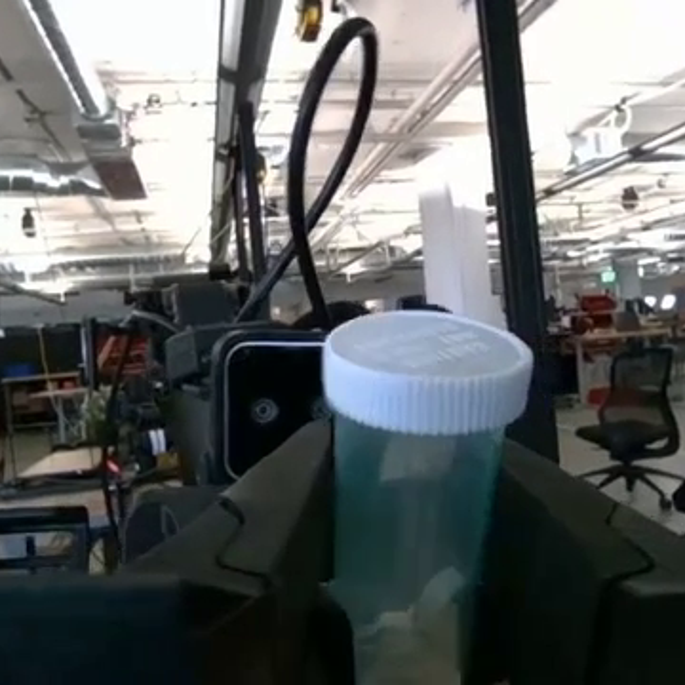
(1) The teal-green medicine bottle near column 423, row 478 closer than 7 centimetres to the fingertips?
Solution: yes
